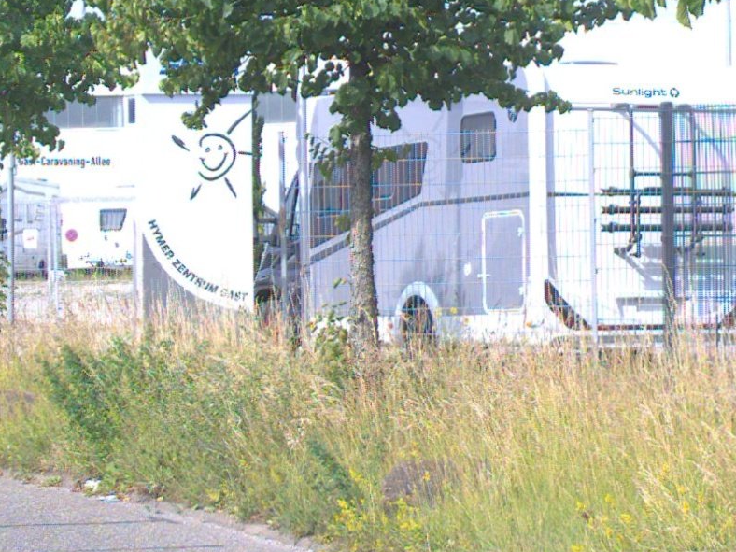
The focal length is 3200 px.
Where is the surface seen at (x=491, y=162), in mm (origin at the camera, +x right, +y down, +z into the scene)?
(1099, -1006, 28400)

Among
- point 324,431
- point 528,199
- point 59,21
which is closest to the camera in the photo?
point 324,431

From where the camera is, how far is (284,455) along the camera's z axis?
1631cm

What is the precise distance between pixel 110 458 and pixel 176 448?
1.41 m

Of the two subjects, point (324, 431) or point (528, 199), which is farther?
point (528, 199)

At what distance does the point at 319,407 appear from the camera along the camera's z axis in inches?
665

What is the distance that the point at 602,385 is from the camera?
1367 cm

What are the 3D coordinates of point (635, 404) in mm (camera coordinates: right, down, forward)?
(1046, 502, 12517)

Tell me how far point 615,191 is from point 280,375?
417 inches

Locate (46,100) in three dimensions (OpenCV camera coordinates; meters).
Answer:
(-2.54, -1.38, 25.23)

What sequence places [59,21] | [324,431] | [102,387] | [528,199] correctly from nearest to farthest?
[324,431] < [102,387] < [59,21] < [528,199]

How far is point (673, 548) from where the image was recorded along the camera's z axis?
11.8 metres

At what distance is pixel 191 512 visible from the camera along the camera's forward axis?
16.5 metres

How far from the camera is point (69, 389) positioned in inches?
822

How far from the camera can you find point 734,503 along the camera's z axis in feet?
36.1

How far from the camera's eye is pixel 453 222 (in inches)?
1015

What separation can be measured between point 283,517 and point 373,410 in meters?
1.11

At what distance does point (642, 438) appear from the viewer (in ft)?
42.0

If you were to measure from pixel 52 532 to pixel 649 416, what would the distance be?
175 inches

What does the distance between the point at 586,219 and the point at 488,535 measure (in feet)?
45.5

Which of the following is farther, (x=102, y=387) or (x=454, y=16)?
(x=102, y=387)

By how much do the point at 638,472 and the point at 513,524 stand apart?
2.16 feet
